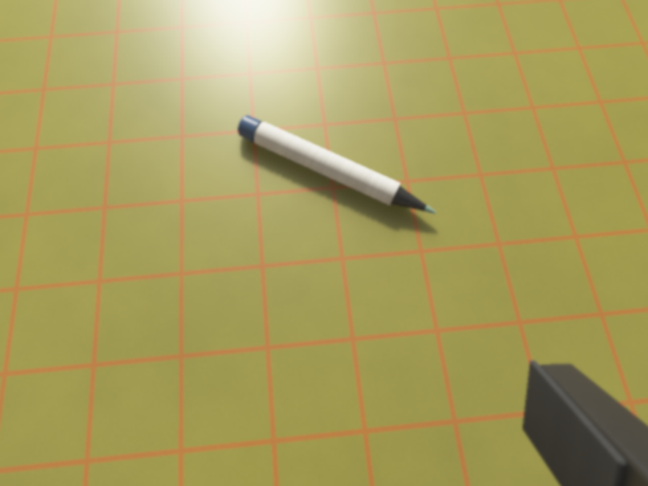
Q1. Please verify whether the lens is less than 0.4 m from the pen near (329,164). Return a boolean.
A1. True

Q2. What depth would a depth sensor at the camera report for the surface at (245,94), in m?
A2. 0.208 m

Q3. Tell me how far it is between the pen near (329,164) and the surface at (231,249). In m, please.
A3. 0.051 m

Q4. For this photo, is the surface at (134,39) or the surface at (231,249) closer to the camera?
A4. The surface at (231,249)

